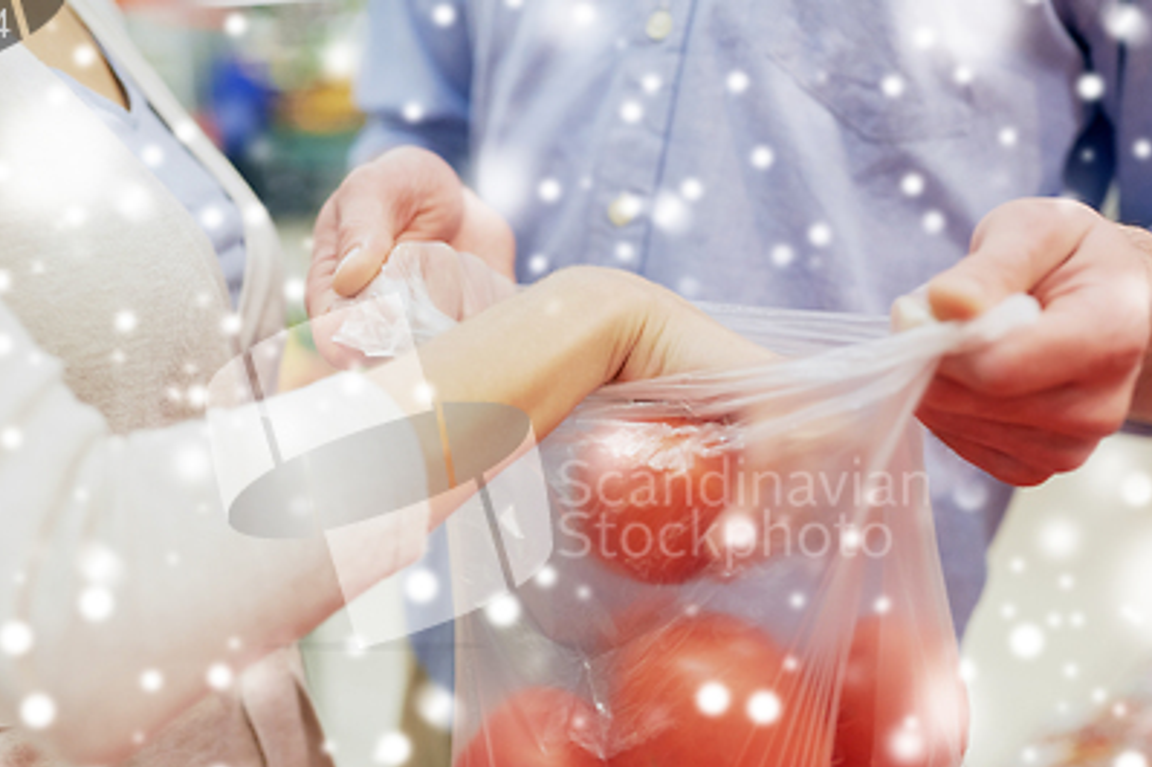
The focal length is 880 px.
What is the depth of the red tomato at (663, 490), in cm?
38.4
